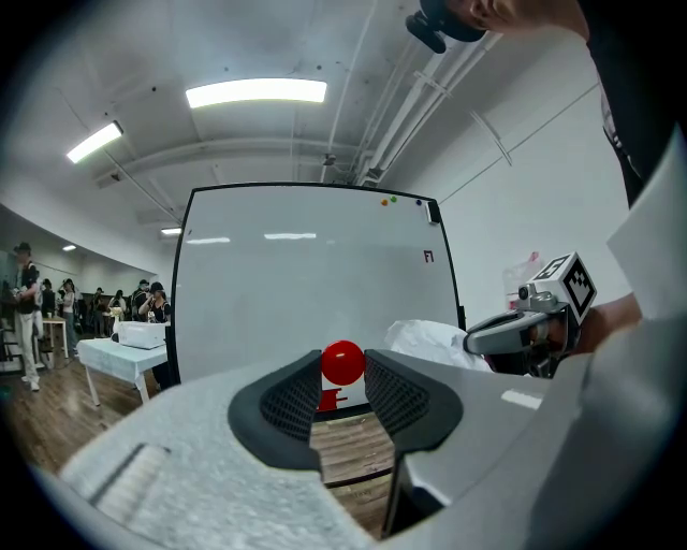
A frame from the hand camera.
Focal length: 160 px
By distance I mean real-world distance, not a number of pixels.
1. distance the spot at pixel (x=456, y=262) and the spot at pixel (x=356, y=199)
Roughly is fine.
121 cm
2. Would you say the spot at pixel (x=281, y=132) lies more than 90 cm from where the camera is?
yes
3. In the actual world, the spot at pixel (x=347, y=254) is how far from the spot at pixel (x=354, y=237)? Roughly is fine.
8 cm
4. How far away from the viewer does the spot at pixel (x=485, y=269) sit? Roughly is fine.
106 cm
